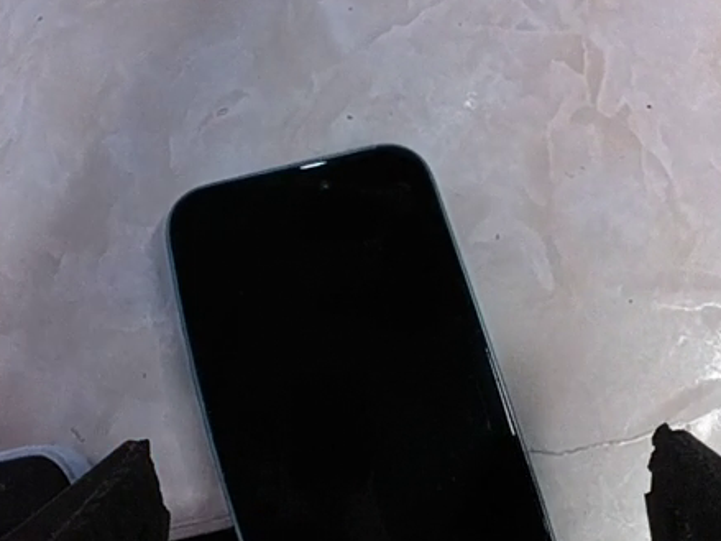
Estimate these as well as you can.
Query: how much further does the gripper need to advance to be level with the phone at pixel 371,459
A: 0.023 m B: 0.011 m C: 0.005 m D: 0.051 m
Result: A
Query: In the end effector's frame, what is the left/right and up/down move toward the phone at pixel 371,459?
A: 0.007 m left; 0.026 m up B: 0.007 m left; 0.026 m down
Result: B
